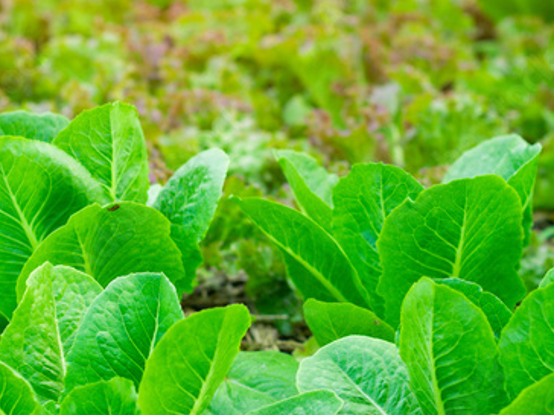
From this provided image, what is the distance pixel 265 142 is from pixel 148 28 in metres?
0.57

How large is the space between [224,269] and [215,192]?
1.11 feet

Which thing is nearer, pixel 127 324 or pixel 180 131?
pixel 127 324

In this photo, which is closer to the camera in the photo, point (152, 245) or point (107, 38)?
point (152, 245)

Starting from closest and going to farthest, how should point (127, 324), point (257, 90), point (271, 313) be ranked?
point (127, 324) < point (271, 313) < point (257, 90)

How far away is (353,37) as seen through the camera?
80.2 inches

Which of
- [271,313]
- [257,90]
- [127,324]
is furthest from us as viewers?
[257,90]

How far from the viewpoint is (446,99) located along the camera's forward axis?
5.90ft

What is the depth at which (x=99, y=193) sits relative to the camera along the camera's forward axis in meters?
1.29

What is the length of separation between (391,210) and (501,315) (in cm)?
17

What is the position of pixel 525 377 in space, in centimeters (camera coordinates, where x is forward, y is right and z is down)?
(105, 24, 16)

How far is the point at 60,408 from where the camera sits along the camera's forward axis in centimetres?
102

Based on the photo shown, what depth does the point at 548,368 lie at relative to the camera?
1047mm

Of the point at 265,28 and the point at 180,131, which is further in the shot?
the point at 265,28

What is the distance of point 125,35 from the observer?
2.16 m

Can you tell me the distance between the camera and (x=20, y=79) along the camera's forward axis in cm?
203

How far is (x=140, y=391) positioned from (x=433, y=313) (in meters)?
0.28

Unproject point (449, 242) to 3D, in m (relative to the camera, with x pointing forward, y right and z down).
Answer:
(1.19, 0.19, 0.04)

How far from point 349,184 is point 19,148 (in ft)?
1.22

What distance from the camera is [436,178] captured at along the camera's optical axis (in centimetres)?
155

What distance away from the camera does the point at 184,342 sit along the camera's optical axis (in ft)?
3.23

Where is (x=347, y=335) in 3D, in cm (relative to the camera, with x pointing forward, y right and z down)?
(118, 8, 14)

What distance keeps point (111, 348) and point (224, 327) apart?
158mm
